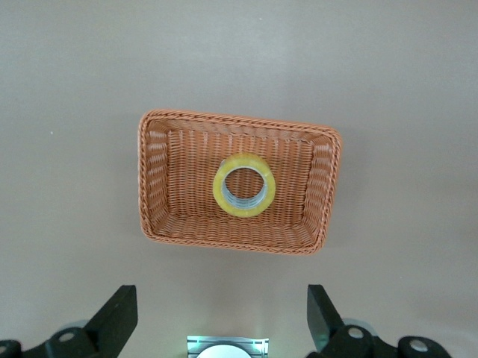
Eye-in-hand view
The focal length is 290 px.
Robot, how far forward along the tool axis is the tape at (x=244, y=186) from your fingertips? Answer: around 0.406 m
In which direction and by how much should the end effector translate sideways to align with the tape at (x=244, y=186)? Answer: 0.016 m right
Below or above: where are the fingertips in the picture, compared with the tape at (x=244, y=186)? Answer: below
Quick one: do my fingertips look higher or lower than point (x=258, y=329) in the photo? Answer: higher
